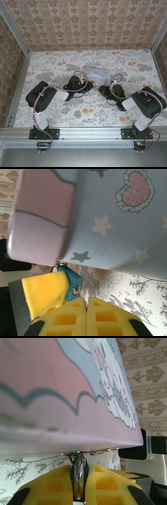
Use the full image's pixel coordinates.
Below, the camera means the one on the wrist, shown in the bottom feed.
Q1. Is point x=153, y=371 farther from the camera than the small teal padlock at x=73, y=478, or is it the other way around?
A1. point x=153, y=371

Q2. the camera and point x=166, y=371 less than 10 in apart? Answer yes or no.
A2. no

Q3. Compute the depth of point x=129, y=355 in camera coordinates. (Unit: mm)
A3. 613 mm

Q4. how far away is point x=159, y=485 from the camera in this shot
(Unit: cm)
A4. 16 cm

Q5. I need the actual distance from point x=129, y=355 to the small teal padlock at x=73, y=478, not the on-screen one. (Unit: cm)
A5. 66 cm

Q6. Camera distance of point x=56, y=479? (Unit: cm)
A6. 7 cm

